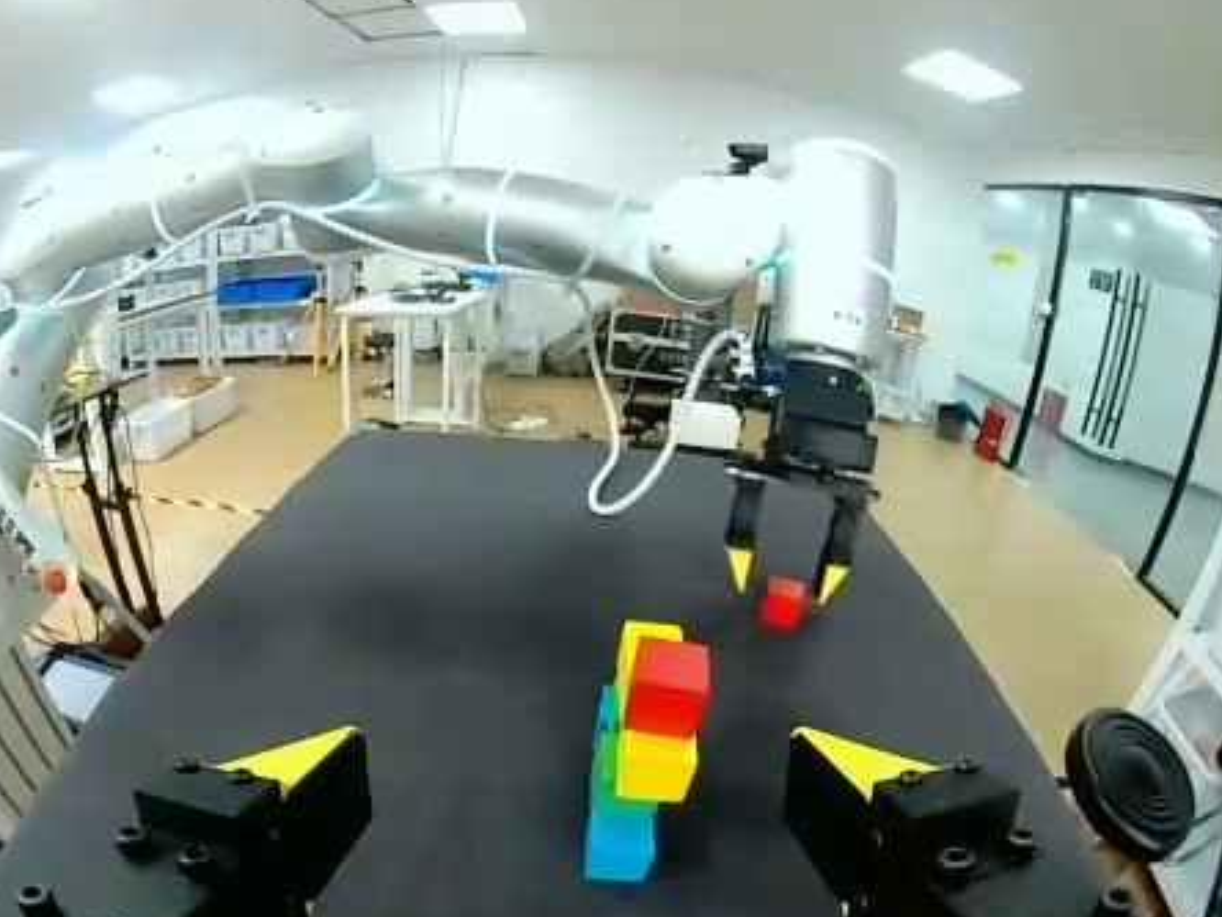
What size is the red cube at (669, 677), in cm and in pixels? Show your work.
True size ≈ 3.8 cm
Endpoints: (662, 733), (675, 643)
Size in pixels = √((675 - 662)² + (733 - 643)²) = 91 px
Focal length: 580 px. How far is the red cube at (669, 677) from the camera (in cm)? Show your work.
Depth = focal length · true size / size in pixels = 580 · 3.8 / 91 = 24.2 cm
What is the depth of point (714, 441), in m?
2.693
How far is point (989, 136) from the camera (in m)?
3.044
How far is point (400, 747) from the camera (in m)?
0.310
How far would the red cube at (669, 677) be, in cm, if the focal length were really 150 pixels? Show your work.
Depth = focal length · true size / size in pixels = 150 · 3.8 / 91 = 6.3 cm
